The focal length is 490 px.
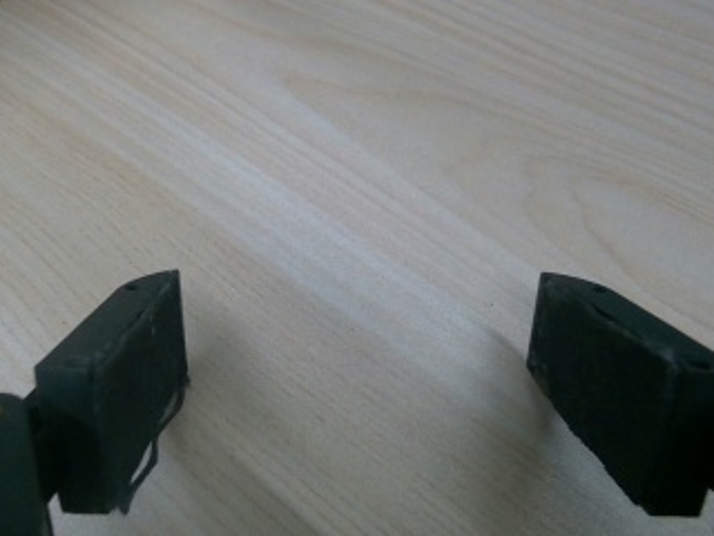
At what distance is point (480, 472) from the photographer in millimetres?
97

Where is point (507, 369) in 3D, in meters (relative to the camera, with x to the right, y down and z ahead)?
(0.032, 0.022, 0.108)

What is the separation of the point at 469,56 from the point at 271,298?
4.16 inches

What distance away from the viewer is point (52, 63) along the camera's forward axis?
5.73 inches

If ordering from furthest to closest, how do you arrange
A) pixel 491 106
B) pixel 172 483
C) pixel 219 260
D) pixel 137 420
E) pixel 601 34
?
pixel 601 34
pixel 491 106
pixel 219 260
pixel 172 483
pixel 137 420

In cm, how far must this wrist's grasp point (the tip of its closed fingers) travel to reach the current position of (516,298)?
3.8

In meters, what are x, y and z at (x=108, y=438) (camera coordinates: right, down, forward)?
(-0.032, 0.022, 0.059)

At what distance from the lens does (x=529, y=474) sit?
98 mm

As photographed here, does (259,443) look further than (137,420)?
Yes

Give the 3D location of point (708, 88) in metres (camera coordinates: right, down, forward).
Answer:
(0.109, -0.056, 0.160)

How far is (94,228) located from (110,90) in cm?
5.1

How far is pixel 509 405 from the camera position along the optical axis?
10.5 centimetres

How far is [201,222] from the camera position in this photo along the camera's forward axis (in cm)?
12.1

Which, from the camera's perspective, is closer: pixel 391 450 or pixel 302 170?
pixel 391 450

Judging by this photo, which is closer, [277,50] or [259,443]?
[259,443]

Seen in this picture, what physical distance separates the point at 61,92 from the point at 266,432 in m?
0.120

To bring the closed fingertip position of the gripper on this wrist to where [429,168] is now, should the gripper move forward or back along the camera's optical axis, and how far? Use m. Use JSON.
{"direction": "forward", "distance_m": 0.023}

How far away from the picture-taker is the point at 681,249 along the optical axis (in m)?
0.128

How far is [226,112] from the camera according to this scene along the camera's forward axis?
0.140 meters

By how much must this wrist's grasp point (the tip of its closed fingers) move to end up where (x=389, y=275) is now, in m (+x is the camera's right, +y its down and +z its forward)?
(0.008, -0.005, 0.005)

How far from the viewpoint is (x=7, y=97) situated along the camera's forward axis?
137 millimetres

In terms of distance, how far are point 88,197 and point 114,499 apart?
8.8 cm

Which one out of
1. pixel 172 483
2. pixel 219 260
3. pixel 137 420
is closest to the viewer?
pixel 137 420

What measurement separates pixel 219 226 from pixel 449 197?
6.0cm

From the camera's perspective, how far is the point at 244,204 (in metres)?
0.125

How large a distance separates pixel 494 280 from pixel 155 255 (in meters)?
0.082

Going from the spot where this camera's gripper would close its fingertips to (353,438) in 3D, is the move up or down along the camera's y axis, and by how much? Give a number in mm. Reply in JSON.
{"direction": "down", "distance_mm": 28}
